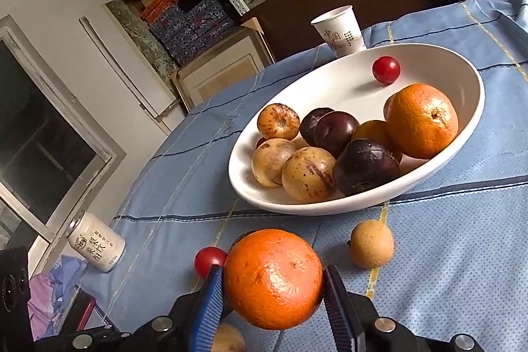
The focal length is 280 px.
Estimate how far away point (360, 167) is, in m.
0.155
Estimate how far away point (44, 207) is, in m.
1.012
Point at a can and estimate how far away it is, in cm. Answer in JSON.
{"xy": [88, 235], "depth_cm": 33.3}
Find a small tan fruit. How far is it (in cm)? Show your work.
Position in the image: (371, 245)
Edge pixels: (365, 220), (377, 267)
Size in pixels = √((377 - 365)² + (267 - 220)²) = 49 px
Actual size ≈ 2.8 cm
Depth = focal length · actual size / size in pixels = 280 · 2.8 / 49 = 16.0 cm
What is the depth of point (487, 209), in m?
0.136
